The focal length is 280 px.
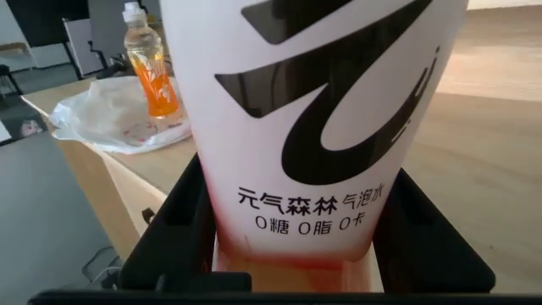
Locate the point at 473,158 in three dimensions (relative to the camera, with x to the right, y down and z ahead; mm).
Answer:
(256, 1, 344)

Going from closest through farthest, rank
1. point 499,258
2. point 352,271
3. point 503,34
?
point 352,271 < point 499,258 < point 503,34

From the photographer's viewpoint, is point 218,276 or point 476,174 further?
point 476,174

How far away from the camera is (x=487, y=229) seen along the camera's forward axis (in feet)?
0.836

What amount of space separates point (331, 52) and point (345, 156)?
24 millimetres

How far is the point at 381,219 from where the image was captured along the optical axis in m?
0.090

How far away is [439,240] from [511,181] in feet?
1.043

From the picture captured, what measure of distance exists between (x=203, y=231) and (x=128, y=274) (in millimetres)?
21

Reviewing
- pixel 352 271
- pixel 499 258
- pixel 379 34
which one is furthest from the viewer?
pixel 499 258

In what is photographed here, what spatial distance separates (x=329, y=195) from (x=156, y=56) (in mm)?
569

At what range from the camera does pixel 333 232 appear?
0.077m

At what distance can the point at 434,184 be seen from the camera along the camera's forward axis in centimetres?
31.4

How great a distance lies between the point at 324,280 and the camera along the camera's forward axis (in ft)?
0.289

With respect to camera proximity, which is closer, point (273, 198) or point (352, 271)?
point (273, 198)

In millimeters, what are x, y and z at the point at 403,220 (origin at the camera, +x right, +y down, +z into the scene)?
(39, 19, 80)

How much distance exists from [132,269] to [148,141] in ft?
1.417

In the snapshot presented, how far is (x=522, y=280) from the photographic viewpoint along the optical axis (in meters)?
0.212

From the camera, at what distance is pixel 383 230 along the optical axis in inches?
3.48

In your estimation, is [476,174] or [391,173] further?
[476,174]

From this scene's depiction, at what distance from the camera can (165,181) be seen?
0.387 meters

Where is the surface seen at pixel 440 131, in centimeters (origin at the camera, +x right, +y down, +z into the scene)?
(25.2, -3.7, 40.5)

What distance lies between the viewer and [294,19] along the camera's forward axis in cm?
4.6

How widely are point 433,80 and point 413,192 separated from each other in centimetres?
4.2
